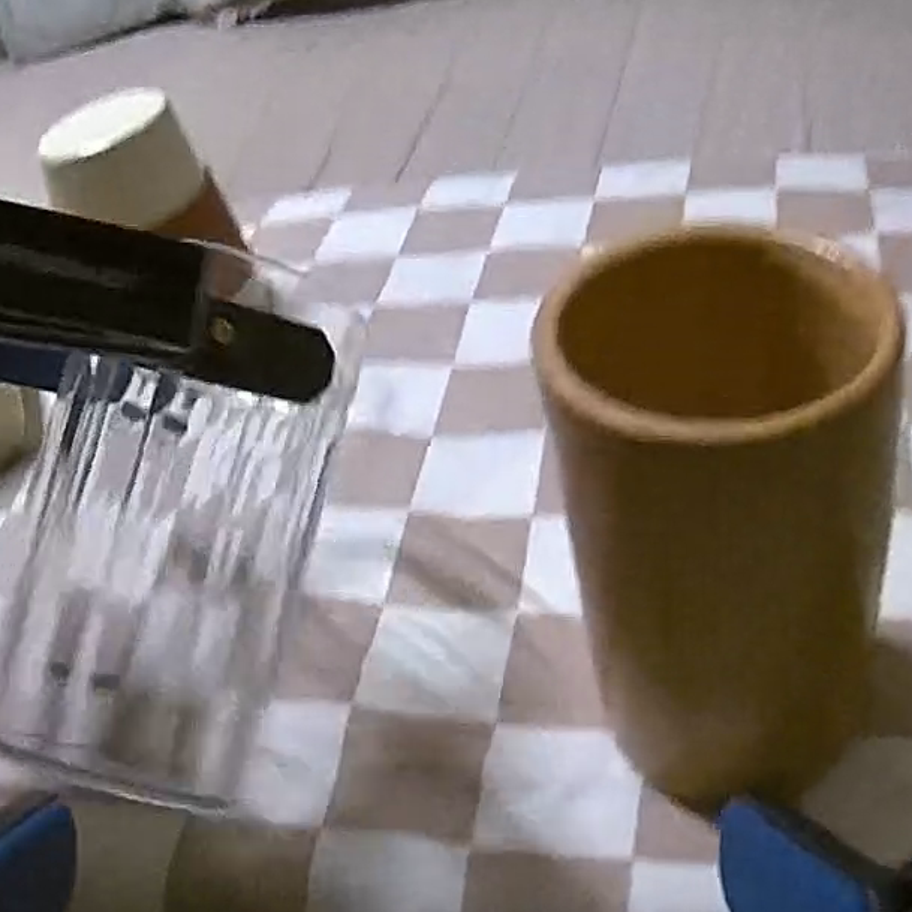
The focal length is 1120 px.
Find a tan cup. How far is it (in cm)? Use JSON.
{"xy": [721, 376], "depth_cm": 23.5}
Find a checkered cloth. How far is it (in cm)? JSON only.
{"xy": [445, 897], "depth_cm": 25.8}
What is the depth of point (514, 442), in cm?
36.8
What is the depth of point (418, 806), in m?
0.277
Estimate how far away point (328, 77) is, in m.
0.857
